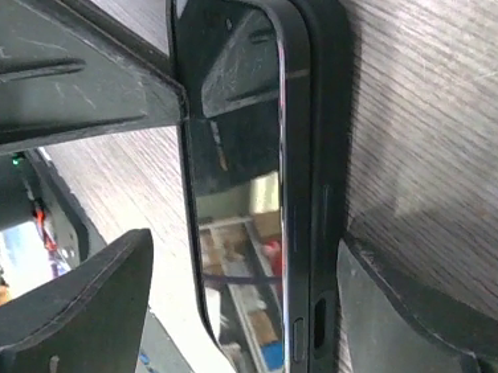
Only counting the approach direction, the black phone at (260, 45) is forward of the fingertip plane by 2.6 cm.
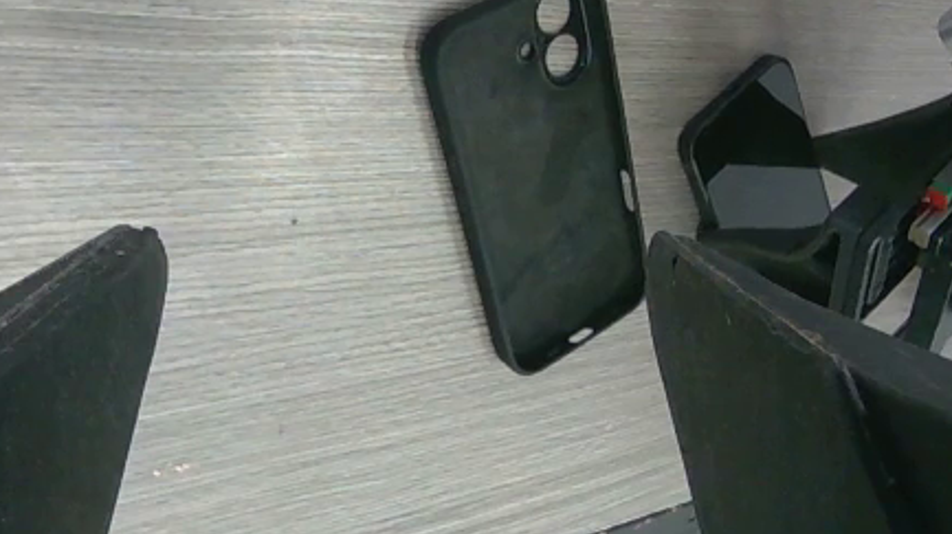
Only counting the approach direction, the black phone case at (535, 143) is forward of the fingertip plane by 12.4 cm.
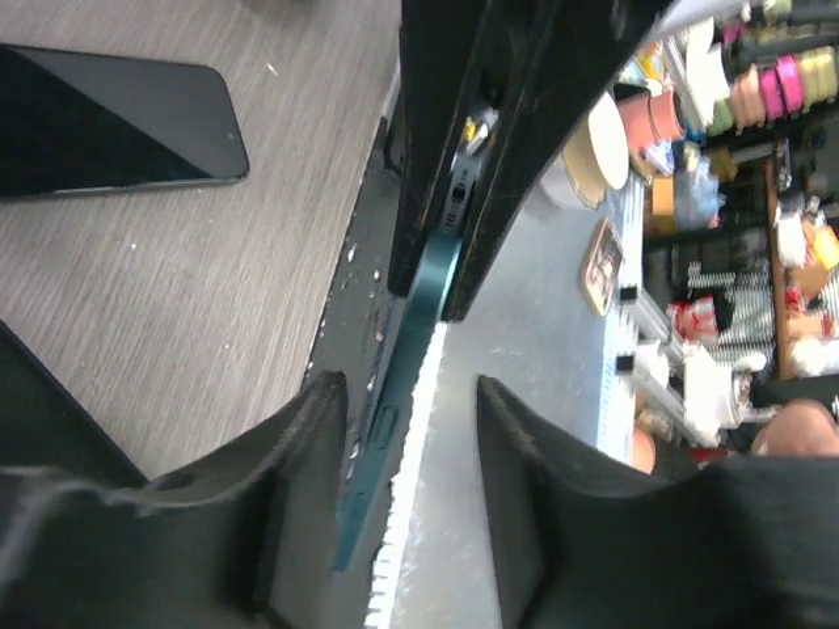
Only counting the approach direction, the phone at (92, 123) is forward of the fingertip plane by 15.8 cm.
